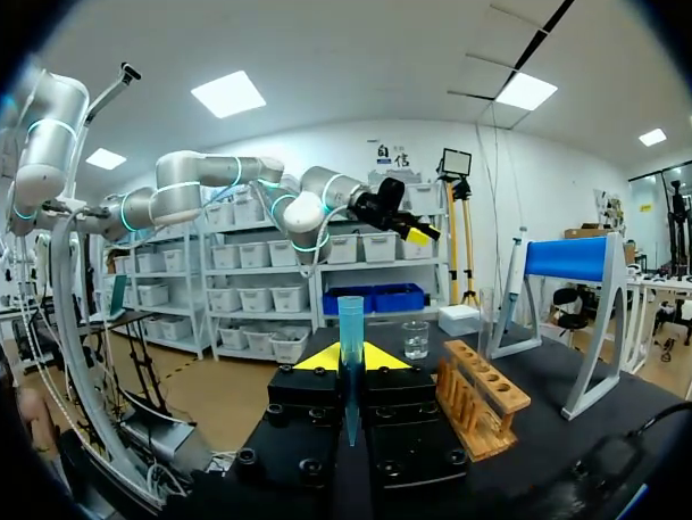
**Question:** i need the depth for the spot at pixel (475, 184)
A) 4.67 m
B) 2.42 m
**Answer:** B)

**Question:** i need the depth for the spot at pixel (292, 270)
A) 1.43 m
B) 2.03 m
C) 0.71 m
D) 1.01 m
**Answer:** B)

**Question:** i need the depth for the spot at pixel (306, 353)
A) 1.25 m
B) 0.64 m
**Answer:** B)

**Question:** i need the depth for the spot at pixel (423, 85)
A) 1.82 m
B) 3.64 m
**Answer:** A)

**Question:** i need the depth for the spot at pixel (153, 263)
A) 2.28 m
B) 4.75 m
C) 3.29 m
**Answer:** A)

**Question:** i need the depth for the spot at pixel (488, 87)
A) 0.78 m
B) 1.63 m
C) 1.13 m
D) 0.54 m
**Answer:** B)

